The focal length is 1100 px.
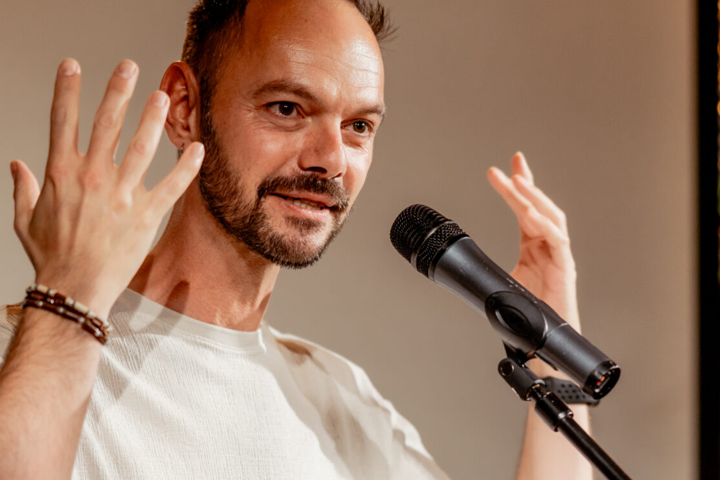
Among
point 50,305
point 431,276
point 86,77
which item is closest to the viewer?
point 50,305

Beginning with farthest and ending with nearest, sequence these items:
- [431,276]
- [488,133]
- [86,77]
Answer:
[488,133], [86,77], [431,276]

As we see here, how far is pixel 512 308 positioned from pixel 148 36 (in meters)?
1.13

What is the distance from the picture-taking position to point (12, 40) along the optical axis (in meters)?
1.85

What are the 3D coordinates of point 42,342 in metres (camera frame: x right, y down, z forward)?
(-0.27, 0.09, 0.92)

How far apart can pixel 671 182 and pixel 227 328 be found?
1.54 meters

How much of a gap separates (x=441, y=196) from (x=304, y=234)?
101 cm

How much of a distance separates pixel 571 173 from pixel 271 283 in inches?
49.8

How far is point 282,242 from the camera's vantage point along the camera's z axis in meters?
1.21

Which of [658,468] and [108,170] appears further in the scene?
[658,468]

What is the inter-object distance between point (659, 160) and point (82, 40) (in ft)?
4.29

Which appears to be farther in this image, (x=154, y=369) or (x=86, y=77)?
(x=86, y=77)

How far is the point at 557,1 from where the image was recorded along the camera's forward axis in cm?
242

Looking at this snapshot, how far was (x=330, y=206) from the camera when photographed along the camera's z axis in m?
1.23

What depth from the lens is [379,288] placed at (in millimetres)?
2126

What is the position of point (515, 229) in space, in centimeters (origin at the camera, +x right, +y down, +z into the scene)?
(32, -2, 226)

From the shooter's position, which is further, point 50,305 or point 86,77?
point 86,77

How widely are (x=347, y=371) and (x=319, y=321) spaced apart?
0.64 m

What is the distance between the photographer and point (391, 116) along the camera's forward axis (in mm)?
2171

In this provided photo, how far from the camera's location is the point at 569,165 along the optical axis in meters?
2.40

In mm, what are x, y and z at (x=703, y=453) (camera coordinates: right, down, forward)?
(778, 485, 2457)

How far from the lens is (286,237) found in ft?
3.97

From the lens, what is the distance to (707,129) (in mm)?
2564
